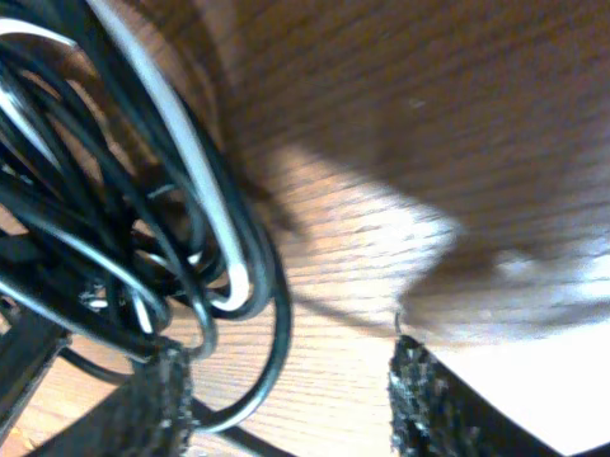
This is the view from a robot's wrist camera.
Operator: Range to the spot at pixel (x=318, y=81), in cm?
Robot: From the viewpoint of this photo, the spot at pixel (x=318, y=81) is 7.8 cm away.
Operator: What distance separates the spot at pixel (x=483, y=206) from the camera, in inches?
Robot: The depth of the spot at pixel (x=483, y=206) is 3.1 in.
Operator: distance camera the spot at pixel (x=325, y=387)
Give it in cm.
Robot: The camera is separated from the spot at pixel (x=325, y=387) by 13.9 cm.
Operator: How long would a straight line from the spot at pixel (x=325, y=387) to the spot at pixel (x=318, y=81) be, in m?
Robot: The spot at pixel (x=325, y=387) and the spot at pixel (x=318, y=81) sit about 0.102 m from each other.
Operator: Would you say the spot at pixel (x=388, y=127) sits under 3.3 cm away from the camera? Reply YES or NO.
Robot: NO.
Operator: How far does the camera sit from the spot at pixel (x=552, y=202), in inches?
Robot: Looking through the camera, the spot at pixel (x=552, y=202) is about 2.9 in away.
